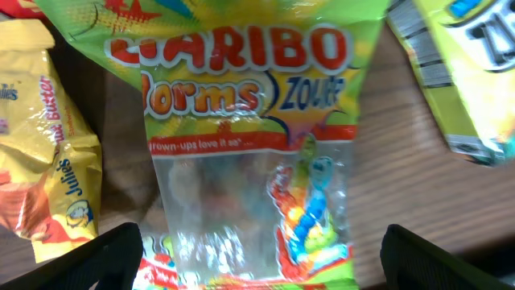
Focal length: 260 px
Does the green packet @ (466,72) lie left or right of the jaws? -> Right
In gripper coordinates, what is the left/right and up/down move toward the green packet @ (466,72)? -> Right: 9.7cm, up: 5.0cm
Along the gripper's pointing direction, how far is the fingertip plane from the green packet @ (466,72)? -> 5.3cm
